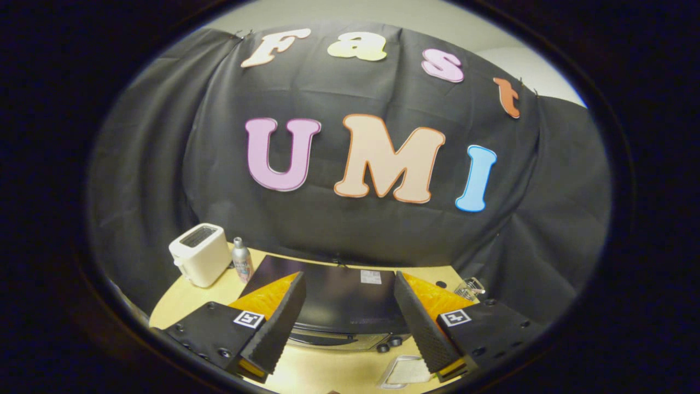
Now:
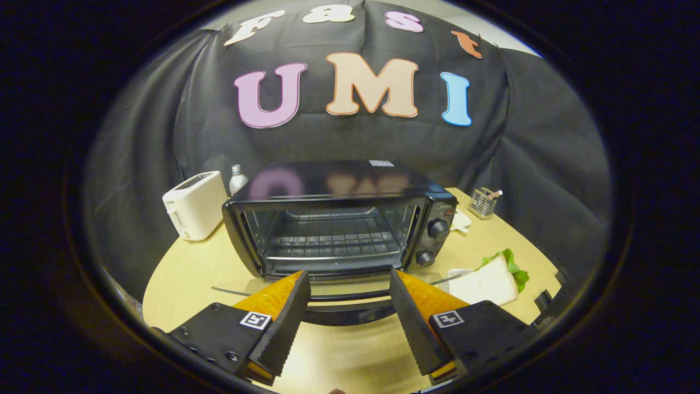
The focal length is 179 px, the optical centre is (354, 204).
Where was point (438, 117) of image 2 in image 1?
[451, 202]
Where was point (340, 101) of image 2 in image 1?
[350, 181]
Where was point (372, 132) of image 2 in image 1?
[377, 216]
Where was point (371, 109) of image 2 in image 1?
[380, 194]
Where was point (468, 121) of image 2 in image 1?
[481, 206]
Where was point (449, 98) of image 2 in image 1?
[469, 179]
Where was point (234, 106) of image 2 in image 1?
[244, 154]
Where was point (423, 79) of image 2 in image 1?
[446, 154]
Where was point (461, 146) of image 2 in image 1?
[466, 233]
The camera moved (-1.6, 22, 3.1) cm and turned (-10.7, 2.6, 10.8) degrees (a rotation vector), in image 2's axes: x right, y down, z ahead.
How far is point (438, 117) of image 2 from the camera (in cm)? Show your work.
Same point in image 1: (451, 202)
Lens distortion: too large to triangulate
Depth by eye ≈ 60.4 cm
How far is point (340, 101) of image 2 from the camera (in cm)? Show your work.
Same point in image 1: (350, 181)
Lens distortion: too large to triangulate
Depth by eye ≈ 53.9 cm
